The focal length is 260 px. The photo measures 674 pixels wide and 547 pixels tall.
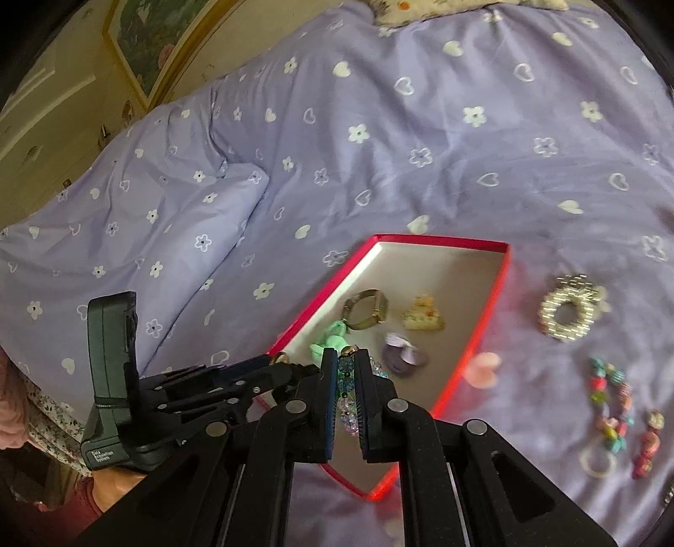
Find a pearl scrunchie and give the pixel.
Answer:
[567, 314]

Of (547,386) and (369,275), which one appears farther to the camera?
(369,275)

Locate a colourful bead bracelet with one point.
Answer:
(611,404)

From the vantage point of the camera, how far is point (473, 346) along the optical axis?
19.7 centimetres

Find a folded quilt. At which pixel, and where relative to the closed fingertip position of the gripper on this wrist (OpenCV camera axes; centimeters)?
(148, 219), offset (-58.2, -24.5, 46.8)

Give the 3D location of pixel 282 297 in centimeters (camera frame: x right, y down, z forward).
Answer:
(-9.7, 1.4, 41.7)

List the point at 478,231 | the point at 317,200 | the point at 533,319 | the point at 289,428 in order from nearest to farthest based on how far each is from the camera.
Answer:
the point at 289,428 → the point at 533,319 → the point at 478,231 → the point at 317,200

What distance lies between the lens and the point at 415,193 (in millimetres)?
423

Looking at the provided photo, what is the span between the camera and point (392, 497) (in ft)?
0.48

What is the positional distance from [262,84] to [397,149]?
40.6 cm

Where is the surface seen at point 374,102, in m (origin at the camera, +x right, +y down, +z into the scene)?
(0.064, -0.371, 0.415)

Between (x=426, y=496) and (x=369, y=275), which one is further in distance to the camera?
(x=369, y=275)

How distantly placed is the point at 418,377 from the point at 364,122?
1.578 ft

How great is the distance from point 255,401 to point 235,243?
0.50m

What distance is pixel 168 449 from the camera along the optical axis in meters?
0.10

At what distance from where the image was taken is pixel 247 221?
0.71 meters

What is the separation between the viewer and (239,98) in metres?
0.56

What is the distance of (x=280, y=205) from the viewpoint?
0.64 metres

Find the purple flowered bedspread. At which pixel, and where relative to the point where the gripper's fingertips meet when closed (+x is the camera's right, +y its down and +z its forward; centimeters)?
(421, 126), offset (14.8, -34.1, 27.2)

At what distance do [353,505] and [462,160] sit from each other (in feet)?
1.67

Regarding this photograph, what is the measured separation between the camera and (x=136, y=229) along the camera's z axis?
1.861 feet
